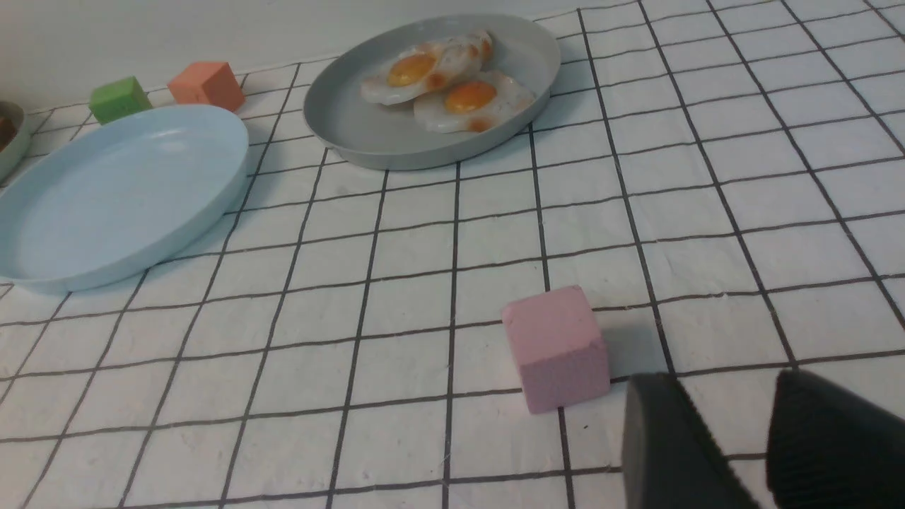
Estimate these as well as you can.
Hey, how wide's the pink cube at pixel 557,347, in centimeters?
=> Roughly 3.4 cm.
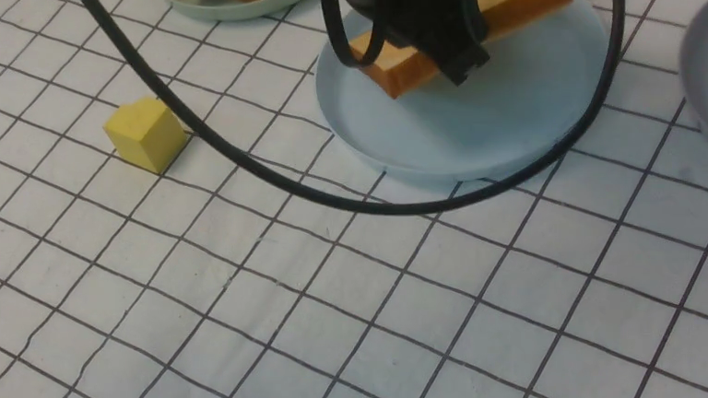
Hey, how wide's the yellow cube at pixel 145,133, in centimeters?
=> Roughly 5.0 cm.
